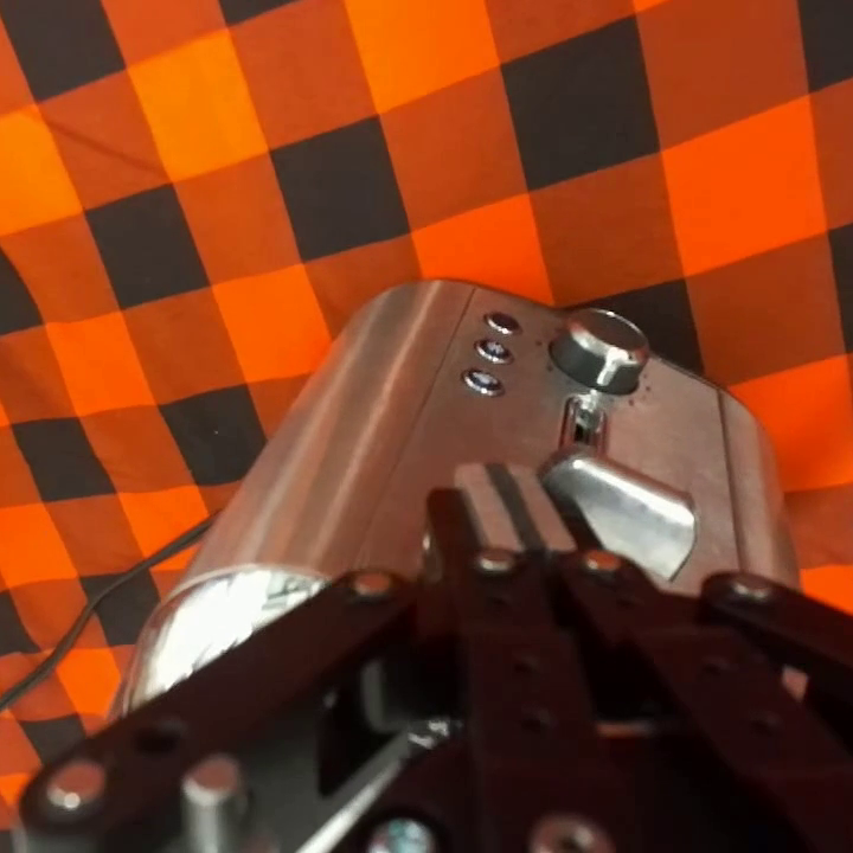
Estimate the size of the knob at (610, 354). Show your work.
Physical span ≈ 2.5 cm
Edges: (562, 330), (642, 370)
Span in the image = √((642 - 562)² + (370 - 330)²) = 89 px
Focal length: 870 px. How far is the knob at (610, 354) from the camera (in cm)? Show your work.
Distance = focal length · physical span / span in the image = 870 · 2.5 / 89 = 24.4 cm
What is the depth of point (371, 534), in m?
0.170
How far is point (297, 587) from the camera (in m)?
0.161
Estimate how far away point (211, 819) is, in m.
0.086
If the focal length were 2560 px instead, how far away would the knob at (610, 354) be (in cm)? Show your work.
Distance = focal length · physical span / span in the image = 2560 · 2.5 / 89 = 71.9 cm
